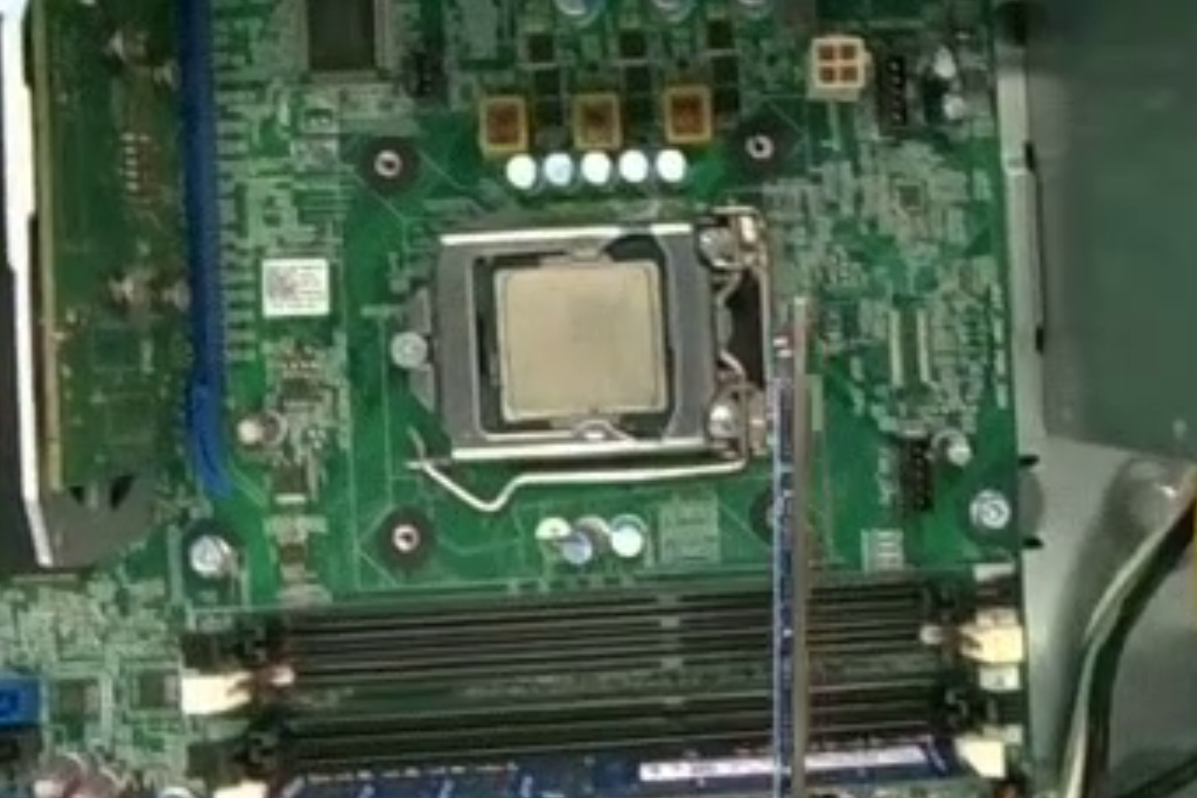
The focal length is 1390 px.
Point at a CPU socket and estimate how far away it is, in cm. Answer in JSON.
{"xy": [607, 344], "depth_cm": 27.5}
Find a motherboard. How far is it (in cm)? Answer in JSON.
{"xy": [316, 187], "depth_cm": 27.9}
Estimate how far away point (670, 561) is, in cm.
28.1
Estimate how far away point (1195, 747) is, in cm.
29.6
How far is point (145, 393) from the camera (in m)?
0.240
